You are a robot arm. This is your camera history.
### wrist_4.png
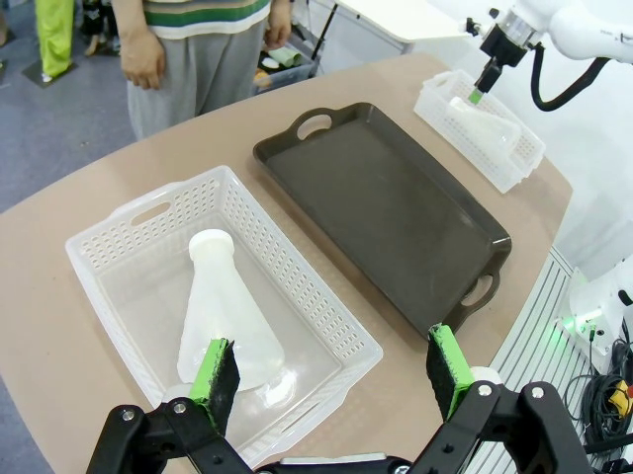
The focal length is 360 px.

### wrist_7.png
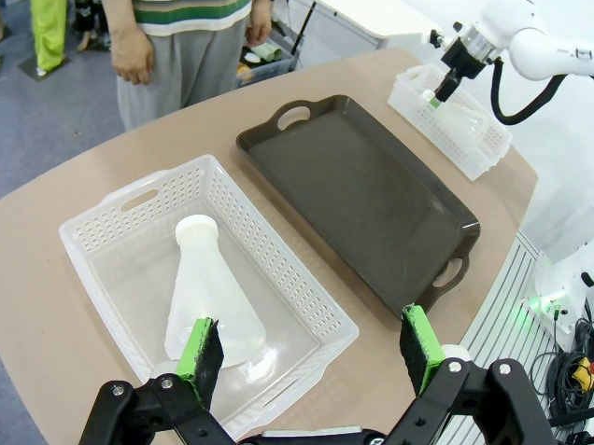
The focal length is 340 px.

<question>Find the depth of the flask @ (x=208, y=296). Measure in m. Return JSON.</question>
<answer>{"value_m": 0.331}</answer>
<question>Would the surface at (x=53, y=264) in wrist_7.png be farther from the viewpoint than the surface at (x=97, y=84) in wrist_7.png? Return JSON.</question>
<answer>{"value": false}</answer>
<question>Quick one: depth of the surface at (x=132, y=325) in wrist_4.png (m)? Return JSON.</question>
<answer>{"value_m": 0.362}</answer>
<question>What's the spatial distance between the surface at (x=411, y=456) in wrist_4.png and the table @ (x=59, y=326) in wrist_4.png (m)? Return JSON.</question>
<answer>{"value_m": 0.447}</answer>
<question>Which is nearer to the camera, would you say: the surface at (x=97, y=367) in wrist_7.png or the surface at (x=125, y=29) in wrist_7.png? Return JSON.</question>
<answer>{"value": "surface at (x=97, y=367) in wrist_7.png"}</answer>
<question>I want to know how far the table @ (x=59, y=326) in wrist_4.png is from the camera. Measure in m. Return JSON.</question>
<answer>{"value_m": 0.334}</answer>
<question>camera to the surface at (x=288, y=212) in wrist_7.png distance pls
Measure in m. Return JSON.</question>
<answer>{"value_m": 0.498}</answer>
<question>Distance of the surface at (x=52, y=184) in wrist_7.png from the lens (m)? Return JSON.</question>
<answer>{"value_m": 0.406}</answer>
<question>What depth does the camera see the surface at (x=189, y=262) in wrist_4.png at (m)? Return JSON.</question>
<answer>{"value_m": 0.421}</answer>
